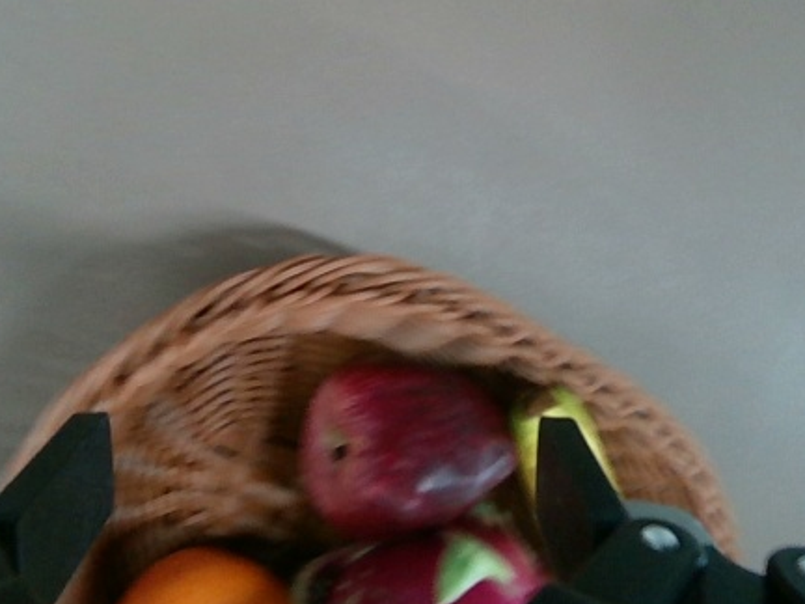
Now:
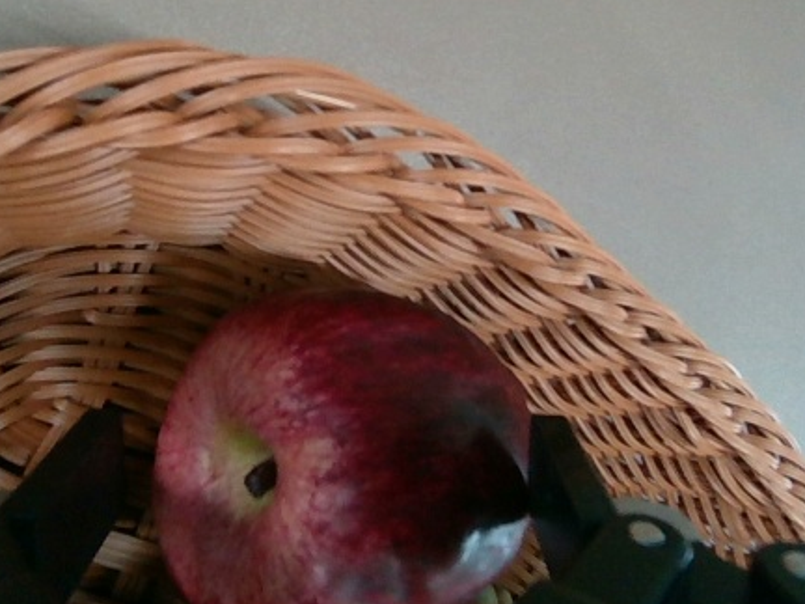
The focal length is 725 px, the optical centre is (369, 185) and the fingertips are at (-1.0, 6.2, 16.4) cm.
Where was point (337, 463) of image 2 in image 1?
[370, 445]
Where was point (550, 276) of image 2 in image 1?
[497, 341]
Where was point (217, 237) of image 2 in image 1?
[322, 329]
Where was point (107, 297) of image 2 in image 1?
[269, 363]
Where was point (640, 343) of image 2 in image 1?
[558, 370]
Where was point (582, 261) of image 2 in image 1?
[517, 331]
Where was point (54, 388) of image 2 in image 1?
[249, 412]
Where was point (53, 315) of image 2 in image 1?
[244, 375]
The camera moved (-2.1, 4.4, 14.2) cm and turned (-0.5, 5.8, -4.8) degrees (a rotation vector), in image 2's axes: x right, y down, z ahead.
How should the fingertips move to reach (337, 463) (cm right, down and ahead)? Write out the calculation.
Same point in image 1: (370, 445)
Lens distortion: too large to triangulate
Estimated depth ≈ 12.9 cm
Right of the camera = (x - centre x) × depth / focal length = (337 - 369) × 12.9 / 725 = -0.6 cm
Down from the camera = (y - centre y) × depth / focal length = (463 - 185) × 12.9 / 725 = 4.9 cm
From the fingertips = (right, down, depth) - fingertips = (-0.6, 4.9, 12.9) - (-1.0, 6.2, 16.4) = (0.4, -1.3, -3.5) cm
Would closing now pinch that exact spot? maybe
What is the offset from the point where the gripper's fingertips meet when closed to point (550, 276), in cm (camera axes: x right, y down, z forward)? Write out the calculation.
Same point in image 1: (497, 341)
Lens distortion: small
Corrected for the turn = (497, 341) rotated by (0.5, -5.8, 4.8) degrees = (409, 340)
Parallax in x = 409 - 550 = -141 px
Pixels from centre = 409 - 369 = 40 px
Depth = (focal length × move right - pixels from centre × move ahead) / parallax = (725 × (-2.1) - 40 × 14.2) / (-141) = (-1522.5 - 568) / (-141) = -2090.5 / (-141) = 14.8 cm
Right of the camera = (x - centre x) × depth / focal length = (550 - 369) × 14.8 / 725 = 3.7 cm
Down from the camera = (y - centre y) × depth / focal length = (276 - 185) × 14.8 / 725 = 1.9 cm
From the fingertips = (right, down, depth) - fingertips = (3.7, 1.9, 14.8) - (-1.0, 6.2, 16.4) = (4.7, -4.3, -1.6) cm
Would closing now pinch that exact spot? no
